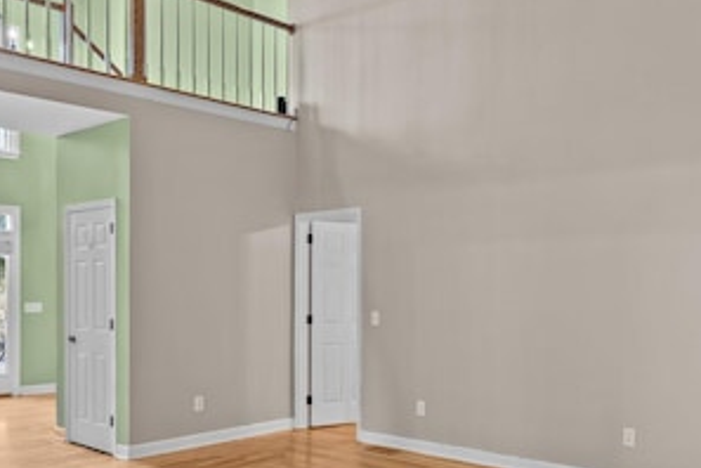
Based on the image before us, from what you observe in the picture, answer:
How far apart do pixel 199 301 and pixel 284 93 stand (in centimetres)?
239

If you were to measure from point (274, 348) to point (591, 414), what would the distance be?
313 cm

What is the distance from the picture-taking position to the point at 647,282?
4670 mm

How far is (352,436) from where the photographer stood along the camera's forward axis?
21.6 ft

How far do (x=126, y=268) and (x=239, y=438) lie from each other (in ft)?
5.92

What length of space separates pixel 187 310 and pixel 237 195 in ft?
3.73

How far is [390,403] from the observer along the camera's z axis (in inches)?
243

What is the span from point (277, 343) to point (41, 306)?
432 centimetres

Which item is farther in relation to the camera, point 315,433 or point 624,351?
point 315,433

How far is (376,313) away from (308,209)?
1299mm

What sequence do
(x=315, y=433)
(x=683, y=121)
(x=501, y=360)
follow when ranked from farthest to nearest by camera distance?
(x=315, y=433)
(x=501, y=360)
(x=683, y=121)

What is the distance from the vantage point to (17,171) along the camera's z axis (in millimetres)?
9709

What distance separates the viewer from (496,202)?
554 cm

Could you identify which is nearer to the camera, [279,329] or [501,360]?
[501,360]

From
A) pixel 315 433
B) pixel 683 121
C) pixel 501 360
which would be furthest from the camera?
pixel 315 433

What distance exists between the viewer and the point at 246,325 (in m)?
6.72

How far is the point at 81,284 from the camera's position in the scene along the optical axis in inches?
258

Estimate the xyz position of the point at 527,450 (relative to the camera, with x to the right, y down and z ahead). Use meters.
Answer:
(1.31, 1.60, 5.20)

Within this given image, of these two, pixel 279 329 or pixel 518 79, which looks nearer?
pixel 518 79

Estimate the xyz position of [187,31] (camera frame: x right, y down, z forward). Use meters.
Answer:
(-1.97, -2.43, 9.50)

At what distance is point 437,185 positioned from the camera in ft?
19.5

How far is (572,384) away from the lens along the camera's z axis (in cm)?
499

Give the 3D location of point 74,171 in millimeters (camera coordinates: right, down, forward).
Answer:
(-2397, -517, 6736)
